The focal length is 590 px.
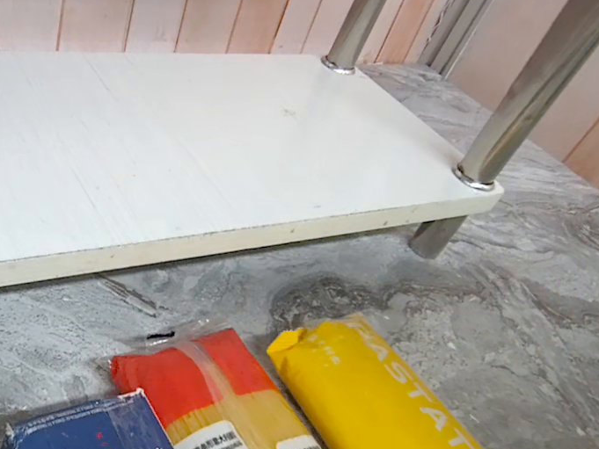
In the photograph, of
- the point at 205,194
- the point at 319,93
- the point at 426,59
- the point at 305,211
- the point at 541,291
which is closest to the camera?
the point at 205,194

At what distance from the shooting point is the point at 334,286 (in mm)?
456

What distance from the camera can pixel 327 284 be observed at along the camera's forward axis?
45.4 cm

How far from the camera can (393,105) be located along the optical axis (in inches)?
22.19

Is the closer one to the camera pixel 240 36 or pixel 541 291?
pixel 541 291

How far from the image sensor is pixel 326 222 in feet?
1.286

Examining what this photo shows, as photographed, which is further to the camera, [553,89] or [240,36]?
[240,36]

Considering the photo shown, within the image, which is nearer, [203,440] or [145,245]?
[203,440]

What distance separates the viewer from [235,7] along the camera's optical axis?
0.700 meters

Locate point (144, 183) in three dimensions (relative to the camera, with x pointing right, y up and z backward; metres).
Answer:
(-0.089, 0.023, -0.339)

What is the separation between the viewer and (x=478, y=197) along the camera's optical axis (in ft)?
1.610

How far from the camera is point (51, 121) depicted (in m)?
0.347

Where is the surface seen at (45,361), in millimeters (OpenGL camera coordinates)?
(-134, -69, -293)

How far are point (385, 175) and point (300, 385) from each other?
0.172 m

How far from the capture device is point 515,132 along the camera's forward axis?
19.04 inches

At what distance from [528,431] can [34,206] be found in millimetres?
330

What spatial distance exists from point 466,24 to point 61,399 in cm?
79.1

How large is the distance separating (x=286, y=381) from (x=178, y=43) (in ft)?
1.462

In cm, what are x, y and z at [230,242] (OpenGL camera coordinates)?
(-4.1, -1.0, -34.4)

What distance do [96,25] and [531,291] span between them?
452 mm

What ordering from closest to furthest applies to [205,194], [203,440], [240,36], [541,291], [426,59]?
[203,440] < [205,194] < [541,291] < [240,36] < [426,59]

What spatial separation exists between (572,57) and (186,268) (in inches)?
10.51

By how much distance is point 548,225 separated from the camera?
670 millimetres
